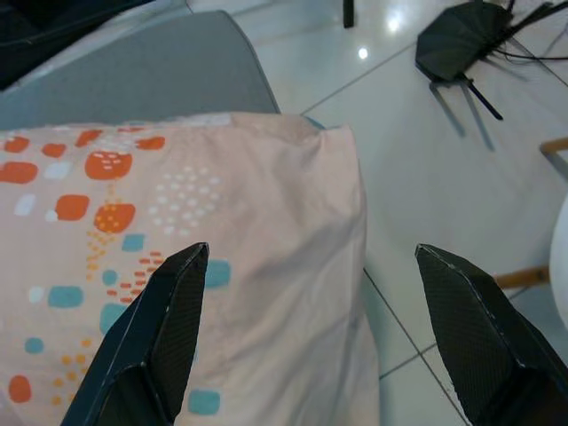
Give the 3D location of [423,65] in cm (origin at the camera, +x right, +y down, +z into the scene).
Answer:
(30.9, -31.7, 79.5)

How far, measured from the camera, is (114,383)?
0.065 meters

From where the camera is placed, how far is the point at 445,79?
78.3cm

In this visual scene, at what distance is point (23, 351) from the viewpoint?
0.742ft

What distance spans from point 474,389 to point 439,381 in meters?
0.709

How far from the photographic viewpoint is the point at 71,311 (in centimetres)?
22.5

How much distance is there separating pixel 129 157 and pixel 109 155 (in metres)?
0.016

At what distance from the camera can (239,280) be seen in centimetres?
22.3

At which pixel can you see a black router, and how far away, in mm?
(466, 49), 793 mm

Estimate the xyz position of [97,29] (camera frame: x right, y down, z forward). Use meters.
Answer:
(-0.567, -0.542, 1.090)

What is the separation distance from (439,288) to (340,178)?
0.575ft

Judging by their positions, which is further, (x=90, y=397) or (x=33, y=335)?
(x=33, y=335)

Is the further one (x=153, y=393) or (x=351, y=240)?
(x=351, y=240)

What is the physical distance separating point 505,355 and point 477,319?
0.011 m

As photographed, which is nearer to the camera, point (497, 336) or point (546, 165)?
point (497, 336)

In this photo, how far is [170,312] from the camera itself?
0.261 ft

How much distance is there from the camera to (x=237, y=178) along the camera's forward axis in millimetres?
251

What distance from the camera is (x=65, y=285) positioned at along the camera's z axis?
0.753ft
